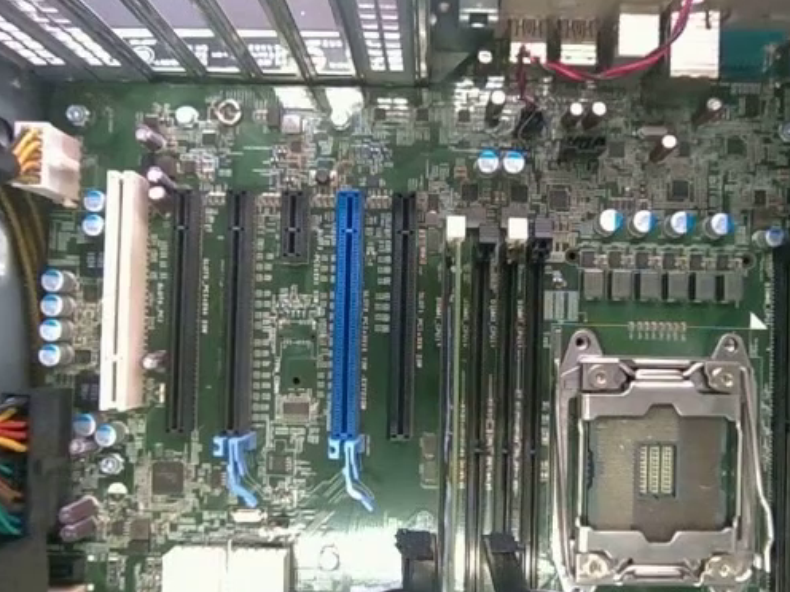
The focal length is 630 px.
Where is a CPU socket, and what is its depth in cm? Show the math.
Position in the image: (660, 503)
Opposite edges: (658, 584), (665, 358)
Size in the image = √((665 − 658)² + (584 − 358)²) = 226 px
Real size ≈ 8.4 cm
Distance from the camera = focal length × real size / size in the image = 630 × 8.4 / 226 = 23.4 cm
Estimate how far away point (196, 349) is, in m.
0.235
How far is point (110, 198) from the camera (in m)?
0.223
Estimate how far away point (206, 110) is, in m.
0.239
